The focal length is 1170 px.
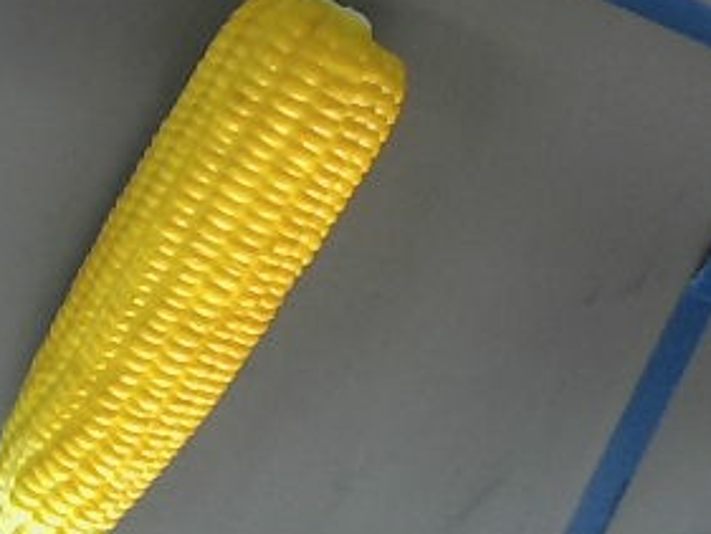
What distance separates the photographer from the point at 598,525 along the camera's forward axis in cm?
34.1

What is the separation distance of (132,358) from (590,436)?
13.1cm

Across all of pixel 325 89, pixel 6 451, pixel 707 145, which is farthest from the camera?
pixel 707 145

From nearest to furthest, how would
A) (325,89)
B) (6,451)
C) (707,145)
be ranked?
(325,89), (6,451), (707,145)

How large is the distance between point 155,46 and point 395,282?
3.64 inches

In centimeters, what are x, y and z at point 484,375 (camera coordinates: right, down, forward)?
(3.5, 2.9, 33.3)

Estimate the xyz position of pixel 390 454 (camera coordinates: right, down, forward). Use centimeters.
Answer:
(0.9, 5.2, 33.6)

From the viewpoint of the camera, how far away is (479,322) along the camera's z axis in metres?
0.33

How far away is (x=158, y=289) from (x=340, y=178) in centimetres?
5.1

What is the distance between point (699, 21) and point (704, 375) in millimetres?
96

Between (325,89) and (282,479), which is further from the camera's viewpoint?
(282,479)

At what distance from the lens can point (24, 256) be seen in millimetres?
323

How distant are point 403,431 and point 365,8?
0.385 ft

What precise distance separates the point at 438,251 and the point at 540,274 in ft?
0.09

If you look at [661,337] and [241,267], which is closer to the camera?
[241,267]

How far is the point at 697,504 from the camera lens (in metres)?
0.34

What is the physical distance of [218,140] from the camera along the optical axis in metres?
0.27

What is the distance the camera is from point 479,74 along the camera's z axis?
31.7cm

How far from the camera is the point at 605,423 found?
33.6 cm

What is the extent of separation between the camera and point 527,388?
0.33 m

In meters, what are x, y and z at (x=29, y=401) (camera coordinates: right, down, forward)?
(-0.083, 0.034, 0.295)

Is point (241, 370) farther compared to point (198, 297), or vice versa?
point (241, 370)

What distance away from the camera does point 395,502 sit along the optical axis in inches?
13.35
